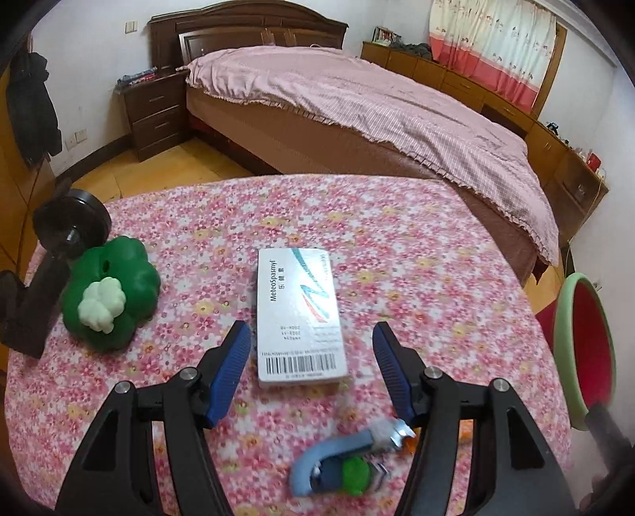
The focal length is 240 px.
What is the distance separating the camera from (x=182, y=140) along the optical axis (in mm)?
1287

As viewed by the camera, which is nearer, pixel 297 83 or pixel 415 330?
pixel 415 330

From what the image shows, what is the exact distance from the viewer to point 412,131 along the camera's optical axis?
0.618m

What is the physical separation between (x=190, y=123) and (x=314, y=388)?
166.8 centimetres

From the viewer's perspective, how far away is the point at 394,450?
109mm

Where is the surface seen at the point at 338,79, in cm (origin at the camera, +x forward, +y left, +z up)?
(101.3, -12.6, 96.2)

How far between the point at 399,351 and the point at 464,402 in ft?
0.115

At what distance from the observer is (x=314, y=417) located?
120mm

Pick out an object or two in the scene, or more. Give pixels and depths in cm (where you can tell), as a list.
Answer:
- bench [397, 246]: 21.1 cm
- big bed [357, 103]: 69.9 cm
- black stand [52, 254]
- green flower-shaped toy [111, 293]: 10.9 cm
- white medicine box [298, 313]: 13.8 cm
- green cap [356, 475]

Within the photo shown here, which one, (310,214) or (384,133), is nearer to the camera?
(310,214)

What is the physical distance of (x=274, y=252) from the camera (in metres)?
0.161

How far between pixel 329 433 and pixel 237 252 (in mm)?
142

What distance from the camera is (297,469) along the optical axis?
0.091 m

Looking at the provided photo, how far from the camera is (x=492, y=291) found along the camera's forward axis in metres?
0.193

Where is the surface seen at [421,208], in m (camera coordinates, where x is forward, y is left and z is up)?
(0.253, -0.121, 0.061)

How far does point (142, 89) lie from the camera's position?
0.852 metres

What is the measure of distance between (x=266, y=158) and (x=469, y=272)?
963mm

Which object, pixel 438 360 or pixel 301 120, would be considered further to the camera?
pixel 301 120
